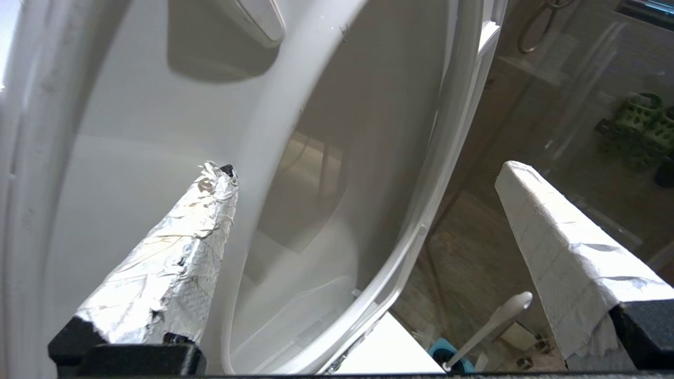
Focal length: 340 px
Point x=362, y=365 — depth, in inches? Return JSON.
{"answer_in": 17.2}

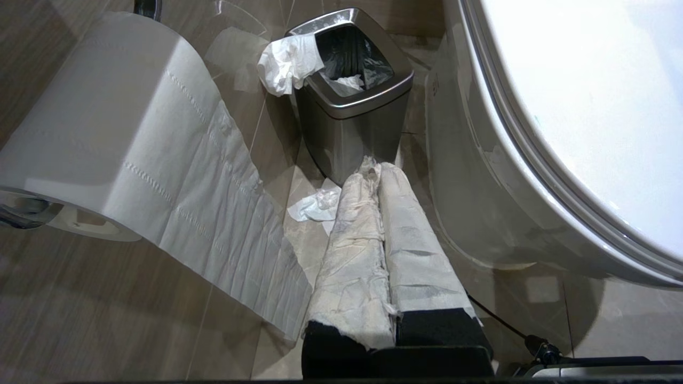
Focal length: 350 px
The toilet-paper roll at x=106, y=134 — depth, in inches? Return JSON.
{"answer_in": 5.9}

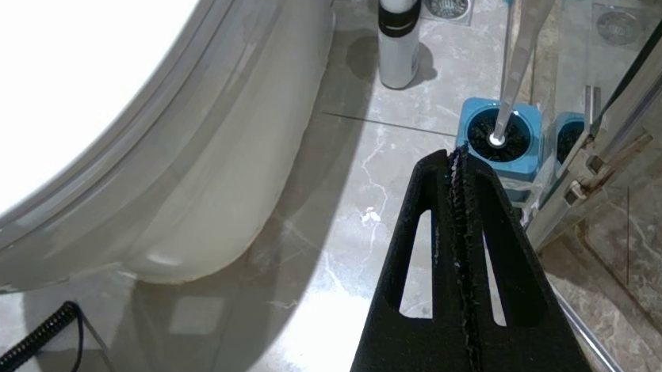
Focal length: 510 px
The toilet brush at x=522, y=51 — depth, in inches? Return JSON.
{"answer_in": 17.8}

